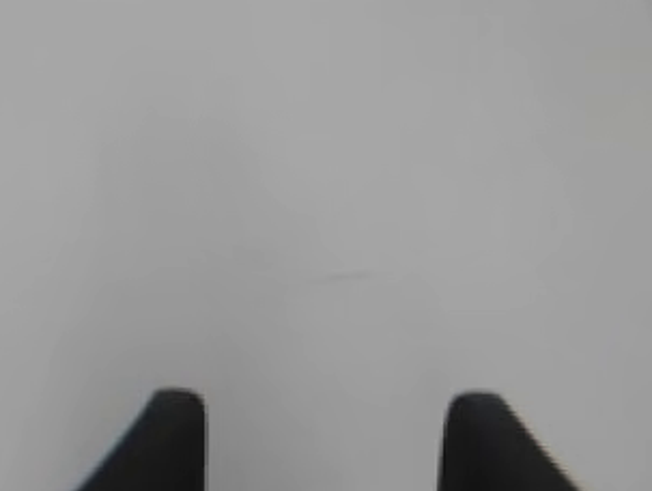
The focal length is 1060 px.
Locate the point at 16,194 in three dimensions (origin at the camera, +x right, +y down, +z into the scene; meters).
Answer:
(-0.132, -0.022, 0.449)

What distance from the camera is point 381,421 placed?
1.239ft

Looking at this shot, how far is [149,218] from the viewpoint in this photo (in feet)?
1.433

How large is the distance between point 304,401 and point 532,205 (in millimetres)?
122

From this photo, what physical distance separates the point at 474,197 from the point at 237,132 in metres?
0.107

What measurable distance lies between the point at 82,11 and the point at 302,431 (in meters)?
0.250

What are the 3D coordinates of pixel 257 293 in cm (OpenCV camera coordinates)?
(-2.7, 1.9, 41.2)

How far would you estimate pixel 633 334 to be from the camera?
0.388 m

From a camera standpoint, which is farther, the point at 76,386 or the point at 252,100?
the point at 252,100

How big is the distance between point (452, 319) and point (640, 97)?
0.443ft

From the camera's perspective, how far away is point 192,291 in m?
0.415

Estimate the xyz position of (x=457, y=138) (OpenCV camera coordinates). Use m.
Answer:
(0.056, -0.045, 0.447)

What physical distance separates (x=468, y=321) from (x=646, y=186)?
95mm

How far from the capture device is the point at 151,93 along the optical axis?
476 mm

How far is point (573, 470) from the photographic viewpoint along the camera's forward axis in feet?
1.187

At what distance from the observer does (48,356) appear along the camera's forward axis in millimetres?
404

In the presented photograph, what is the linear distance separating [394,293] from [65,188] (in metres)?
0.150

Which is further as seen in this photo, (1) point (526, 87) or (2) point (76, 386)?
(1) point (526, 87)

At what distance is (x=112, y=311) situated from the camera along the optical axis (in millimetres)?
413

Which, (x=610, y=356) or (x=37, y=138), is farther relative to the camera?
(x=37, y=138)

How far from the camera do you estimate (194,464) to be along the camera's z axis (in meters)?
0.109
